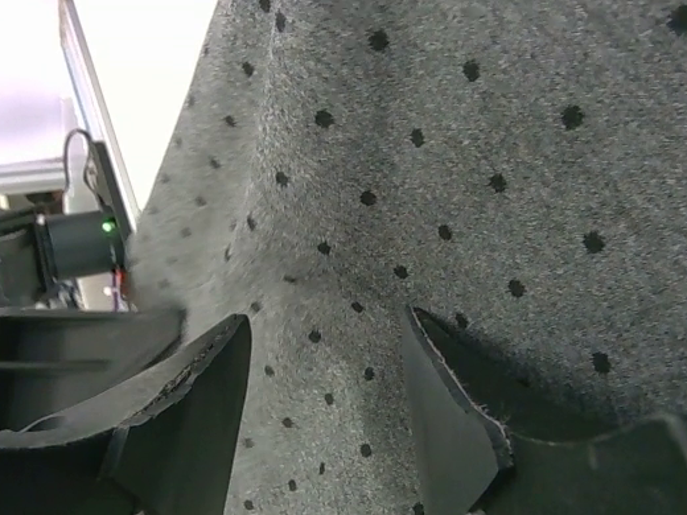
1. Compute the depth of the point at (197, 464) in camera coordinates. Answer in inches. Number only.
3.7
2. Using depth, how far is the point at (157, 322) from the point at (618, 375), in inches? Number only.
7.7
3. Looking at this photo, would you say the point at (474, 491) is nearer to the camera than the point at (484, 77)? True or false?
true
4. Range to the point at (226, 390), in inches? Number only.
4.6
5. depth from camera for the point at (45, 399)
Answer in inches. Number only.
8.7
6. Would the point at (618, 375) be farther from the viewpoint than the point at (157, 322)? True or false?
false
